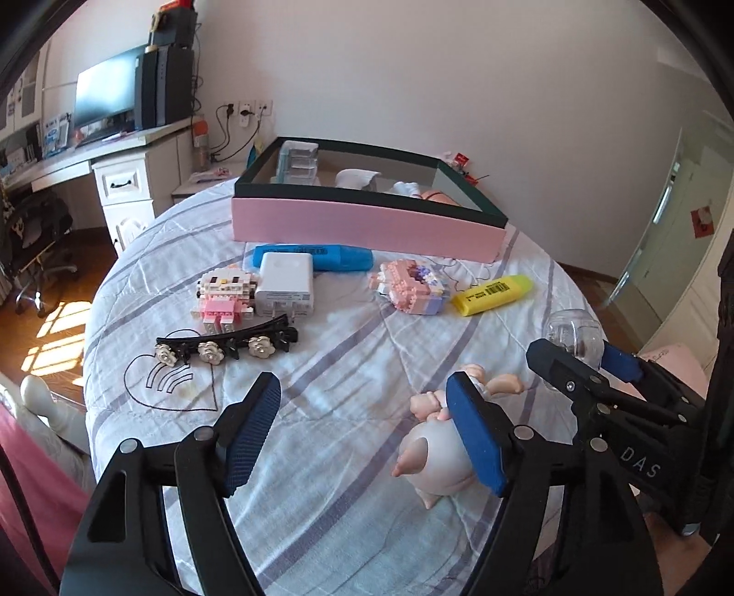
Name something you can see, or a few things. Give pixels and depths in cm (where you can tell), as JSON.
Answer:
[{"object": "chair", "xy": [37, 239]}, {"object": "blue highlighter", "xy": [340, 257], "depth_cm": 23.3}, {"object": "striped white cover", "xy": [349, 367], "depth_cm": 16.8}]

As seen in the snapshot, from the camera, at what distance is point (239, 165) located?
117.9 centimetres

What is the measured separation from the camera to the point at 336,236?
0.265 metres

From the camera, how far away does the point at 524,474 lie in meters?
0.054

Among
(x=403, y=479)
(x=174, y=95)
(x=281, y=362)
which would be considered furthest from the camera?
(x=174, y=95)

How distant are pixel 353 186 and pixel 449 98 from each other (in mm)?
1355

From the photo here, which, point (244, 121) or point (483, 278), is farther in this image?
point (244, 121)

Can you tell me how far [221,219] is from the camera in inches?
10.82

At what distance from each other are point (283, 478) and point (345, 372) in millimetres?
73

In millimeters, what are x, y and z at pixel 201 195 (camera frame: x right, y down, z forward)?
(-215, -143, 317)

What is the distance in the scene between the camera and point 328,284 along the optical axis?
22.5 cm

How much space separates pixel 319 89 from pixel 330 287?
1.334m

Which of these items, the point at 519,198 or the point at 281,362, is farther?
the point at 519,198

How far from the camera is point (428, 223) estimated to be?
26.4 cm

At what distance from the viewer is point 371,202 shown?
0.809 feet

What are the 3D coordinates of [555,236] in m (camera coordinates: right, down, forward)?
(1.541, -0.518, 1.810)

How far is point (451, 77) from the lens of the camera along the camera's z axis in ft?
3.490

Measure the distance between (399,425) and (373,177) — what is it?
247 millimetres
